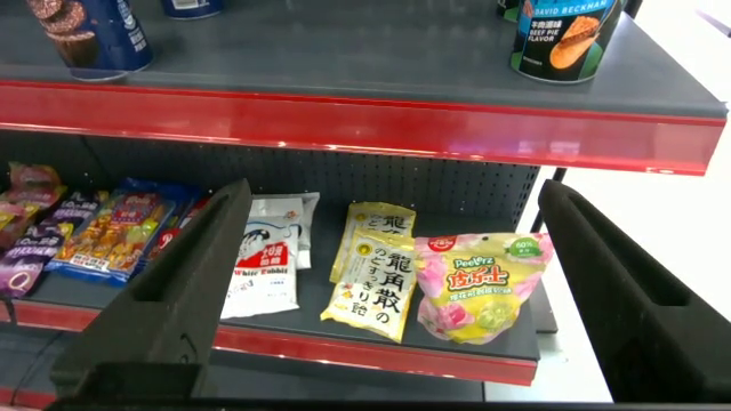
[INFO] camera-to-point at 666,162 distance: 10.3 in
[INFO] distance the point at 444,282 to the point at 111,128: 16.1 in
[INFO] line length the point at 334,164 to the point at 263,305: 11.4 in
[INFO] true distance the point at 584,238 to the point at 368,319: 20.4 in
